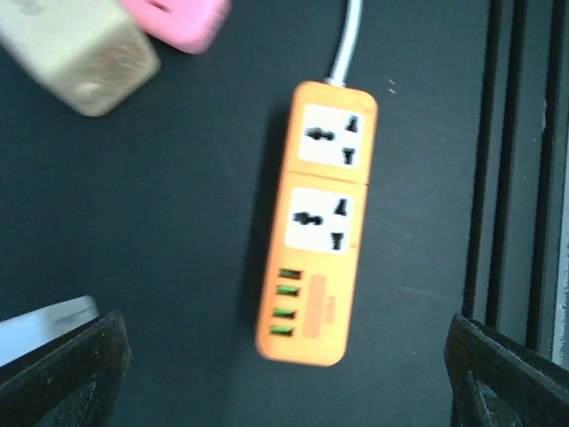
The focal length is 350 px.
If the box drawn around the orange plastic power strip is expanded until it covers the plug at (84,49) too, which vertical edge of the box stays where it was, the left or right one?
Right.
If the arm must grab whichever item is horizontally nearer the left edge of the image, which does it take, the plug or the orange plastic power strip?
The plug.
